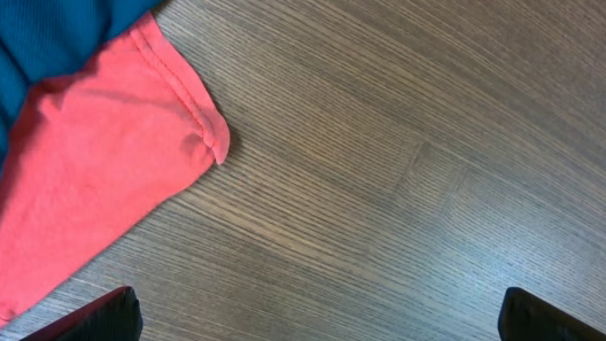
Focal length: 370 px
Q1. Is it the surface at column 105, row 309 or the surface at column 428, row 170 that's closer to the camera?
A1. surface at column 105, row 309

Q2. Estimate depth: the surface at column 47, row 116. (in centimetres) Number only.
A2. 18.2

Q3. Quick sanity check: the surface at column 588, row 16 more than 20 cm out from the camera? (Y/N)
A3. Y

